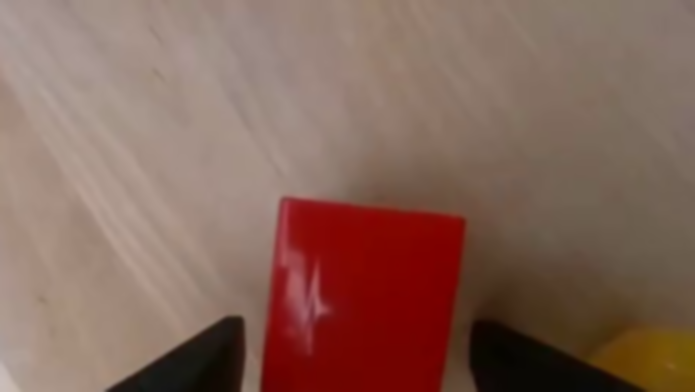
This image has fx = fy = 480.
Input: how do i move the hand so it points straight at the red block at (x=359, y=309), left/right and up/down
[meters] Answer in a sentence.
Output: Pointing the fingers straight at the red block at (x=359, y=309) calls for a shift of 0.004 m to the left and 0.022 m up.
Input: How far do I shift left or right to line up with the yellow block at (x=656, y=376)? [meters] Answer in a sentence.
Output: The side-to-side move that centers the gripper on the yellow block at (x=656, y=376) is 0.050 m to the right.
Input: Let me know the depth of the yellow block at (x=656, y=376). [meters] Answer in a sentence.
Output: The yellow block at (x=656, y=376) is at a depth of 0.084 m.
